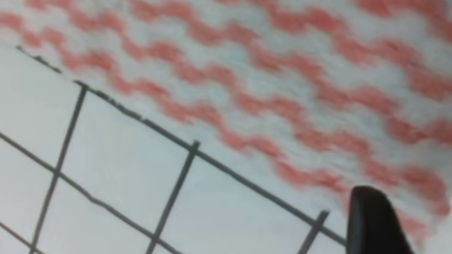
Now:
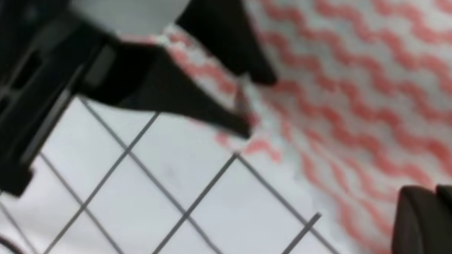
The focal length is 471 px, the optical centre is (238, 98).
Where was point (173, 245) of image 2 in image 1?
[83, 127]
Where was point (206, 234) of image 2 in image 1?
[116, 101]
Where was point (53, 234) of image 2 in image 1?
out of view
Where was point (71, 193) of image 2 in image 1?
out of view
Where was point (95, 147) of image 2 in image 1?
out of view
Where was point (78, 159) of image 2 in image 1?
out of view
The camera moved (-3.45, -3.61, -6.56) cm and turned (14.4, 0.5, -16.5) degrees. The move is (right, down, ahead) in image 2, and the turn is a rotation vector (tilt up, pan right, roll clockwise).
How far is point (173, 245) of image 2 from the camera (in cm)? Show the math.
Same point in image 1: (83, 127)
Lens distortion: small
Without the rotation = (83, 127) rotated by (-14.4, -0.5, 16.5) degrees = (53, 200)
Disparity in x = 53 − 173 = -120 px
Pixels from centre = 53 − 238 = -185 px
Depth = (focal length × move right − pixels from centre × move ahead) / disparity = (471 × (-3.45) − (-185) × (-6.56)) / (-120) = (-1624.95 − 1213.6) / (-120) = -2838.55 / (-120) = 23.7 cm
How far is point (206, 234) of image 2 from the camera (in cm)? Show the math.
Same point in image 1: (116, 101)
Lens distortion: small
Without the rotation = (116, 101) rotated by (-14.4, -0.5, 16.5) degrees = (96, 183)
Disparity in x = 96 − 206 = -110 px
Pixels from centre = 96 − 238 = -142 px
Depth = (focal length × move right − pixels from centre × move ahead) / disparity = (471 × (-3.45) − (-142) × (-6.56)) / (-110) = (-1624.95 − 931.52) / (-110) = -2556.47 / (-110) = 23.2 cm
